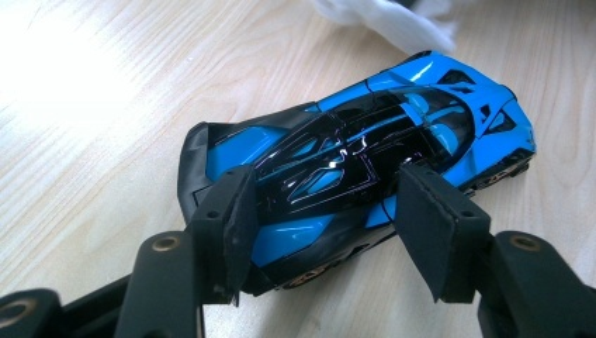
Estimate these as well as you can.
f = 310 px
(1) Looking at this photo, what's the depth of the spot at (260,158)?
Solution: Around 0.100 m.
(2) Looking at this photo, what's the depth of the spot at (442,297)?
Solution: Around 0.072 m.
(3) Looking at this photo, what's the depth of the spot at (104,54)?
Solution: Around 0.191 m.
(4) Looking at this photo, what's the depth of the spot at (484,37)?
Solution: Around 0.185 m.
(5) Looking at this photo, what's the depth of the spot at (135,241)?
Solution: Around 0.133 m.
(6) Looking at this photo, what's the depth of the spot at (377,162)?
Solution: Around 0.096 m.
